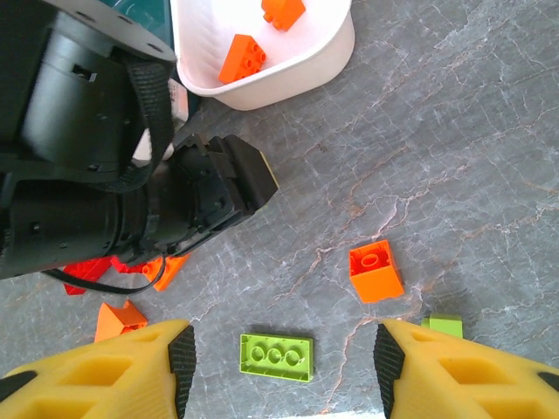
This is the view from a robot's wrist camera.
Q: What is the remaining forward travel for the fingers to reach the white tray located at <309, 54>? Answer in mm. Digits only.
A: 207
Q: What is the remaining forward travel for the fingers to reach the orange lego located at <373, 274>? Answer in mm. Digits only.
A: 129
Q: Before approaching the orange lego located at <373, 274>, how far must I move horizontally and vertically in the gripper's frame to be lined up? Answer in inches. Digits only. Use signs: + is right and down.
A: 2.5, 3.0
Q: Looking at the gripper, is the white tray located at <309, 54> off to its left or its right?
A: right
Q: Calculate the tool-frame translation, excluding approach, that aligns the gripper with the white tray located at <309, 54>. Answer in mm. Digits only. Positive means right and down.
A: 19, -64
